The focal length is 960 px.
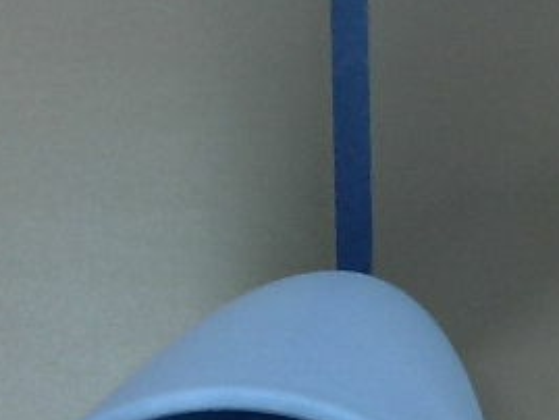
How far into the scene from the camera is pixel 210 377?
0.14 m

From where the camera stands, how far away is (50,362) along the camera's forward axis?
0.28 meters

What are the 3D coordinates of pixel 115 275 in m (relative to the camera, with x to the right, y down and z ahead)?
(-0.044, 0.018, 0.271)

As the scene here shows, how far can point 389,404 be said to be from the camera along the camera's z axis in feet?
0.46

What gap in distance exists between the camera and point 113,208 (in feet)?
0.89

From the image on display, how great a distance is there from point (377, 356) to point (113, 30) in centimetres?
14.0

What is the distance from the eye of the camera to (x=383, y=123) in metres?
0.26

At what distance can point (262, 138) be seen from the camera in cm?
26.2

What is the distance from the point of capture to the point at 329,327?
17.6cm

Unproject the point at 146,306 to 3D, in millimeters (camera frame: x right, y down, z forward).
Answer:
(-36, 26, 270)

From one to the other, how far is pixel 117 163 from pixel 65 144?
0.049 feet

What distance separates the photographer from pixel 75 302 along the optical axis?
0.898ft

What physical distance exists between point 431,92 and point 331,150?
3.1 cm

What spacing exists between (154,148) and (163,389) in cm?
13.5

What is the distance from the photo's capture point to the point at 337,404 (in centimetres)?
13.2

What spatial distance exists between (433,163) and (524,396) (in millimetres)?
68

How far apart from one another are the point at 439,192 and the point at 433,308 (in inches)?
1.24

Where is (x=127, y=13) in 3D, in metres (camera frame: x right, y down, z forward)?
(-0.040, -0.052, 0.267)
